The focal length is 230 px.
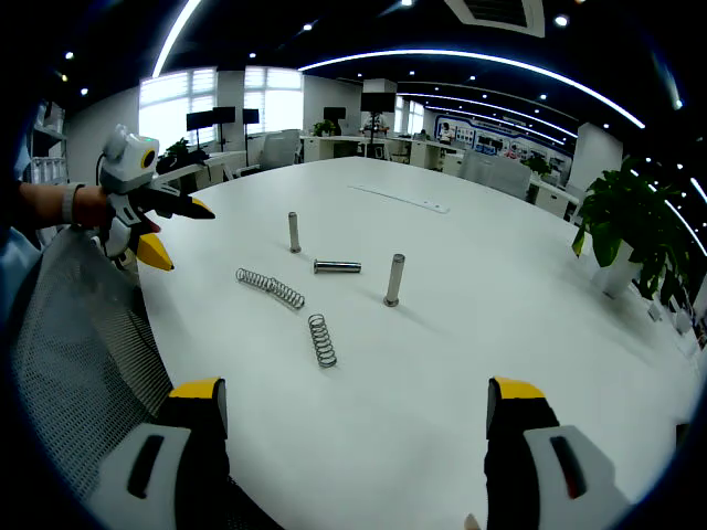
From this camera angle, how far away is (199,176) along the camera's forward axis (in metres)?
2.029

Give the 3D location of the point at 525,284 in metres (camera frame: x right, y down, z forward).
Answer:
(0.262, 0.017, 0.298)

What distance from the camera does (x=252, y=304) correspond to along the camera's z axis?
0.239m

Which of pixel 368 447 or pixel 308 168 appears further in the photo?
pixel 308 168

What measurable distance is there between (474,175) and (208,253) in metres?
1.413

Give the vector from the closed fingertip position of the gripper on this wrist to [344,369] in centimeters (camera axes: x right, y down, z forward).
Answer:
(-1.6, 1.9, 5.8)

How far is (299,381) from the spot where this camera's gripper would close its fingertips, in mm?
73

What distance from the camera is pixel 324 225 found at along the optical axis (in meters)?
0.414

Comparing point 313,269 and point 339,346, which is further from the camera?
point 313,269

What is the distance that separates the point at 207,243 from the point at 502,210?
789 mm

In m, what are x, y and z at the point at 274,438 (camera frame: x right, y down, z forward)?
(-0.059, 0.117, 0.127)

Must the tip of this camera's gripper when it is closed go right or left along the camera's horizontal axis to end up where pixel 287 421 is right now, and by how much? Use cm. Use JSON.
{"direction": "left", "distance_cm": 5.6}

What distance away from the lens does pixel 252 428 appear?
0.130 meters

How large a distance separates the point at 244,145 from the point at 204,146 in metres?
0.860

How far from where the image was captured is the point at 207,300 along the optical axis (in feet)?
0.771

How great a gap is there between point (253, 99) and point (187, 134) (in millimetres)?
1541

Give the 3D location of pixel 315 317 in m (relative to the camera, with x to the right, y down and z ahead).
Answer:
(-0.044, 0.045, 0.231)

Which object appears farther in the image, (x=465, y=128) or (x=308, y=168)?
(x=465, y=128)

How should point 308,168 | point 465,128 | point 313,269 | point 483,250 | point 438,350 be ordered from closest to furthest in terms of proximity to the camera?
point 438,350, point 313,269, point 483,250, point 308,168, point 465,128

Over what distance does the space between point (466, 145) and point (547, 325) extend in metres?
6.957

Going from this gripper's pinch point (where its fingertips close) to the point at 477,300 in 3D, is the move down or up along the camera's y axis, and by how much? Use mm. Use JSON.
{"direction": "up", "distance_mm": 27}

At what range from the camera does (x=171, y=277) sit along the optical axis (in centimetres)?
26.3

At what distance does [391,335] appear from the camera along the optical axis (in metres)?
0.217

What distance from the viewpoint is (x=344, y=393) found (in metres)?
0.165

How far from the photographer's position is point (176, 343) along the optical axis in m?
0.178

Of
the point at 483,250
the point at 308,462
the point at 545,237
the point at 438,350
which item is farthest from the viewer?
the point at 545,237

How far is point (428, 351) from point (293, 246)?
0.758 feet
